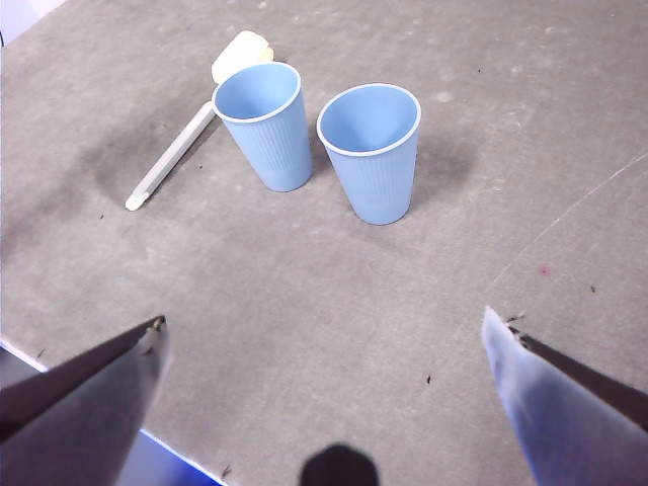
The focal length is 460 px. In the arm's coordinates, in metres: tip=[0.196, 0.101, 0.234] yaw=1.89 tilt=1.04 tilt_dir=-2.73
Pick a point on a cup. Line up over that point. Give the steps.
Cup: at (368, 127)
Going straight down, the gripper lands at: (377, 485)
Error right in the picture ≈ 0.012 m
Error up in the picture ≈ 0.271 m
Picture right, in the arm's axes = (cos(yaw), sin(yaw)) = (cos(1.89), sin(1.89)) = (-0.314, 0.949)
Picture up, in the arm's axes = (-sin(yaw), cos(yaw)) = (-0.949, -0.314)
Move = error right × picture right + error up × picture up = 0.012 × (-0.314, 0.949) + 0.271 × (-0.949, -0.314) = (-0.261, -0.074) m
Target = tip + move = (0.196, 0.101) + (-0.261, -0.074) = (-0.065, 0.027) m
Length of the move = √((-0.261)² + (-0.074)²) = 0.271 m
Lined up before the move (within 0.02 m)? 0.271 ≥ 0.02, so no
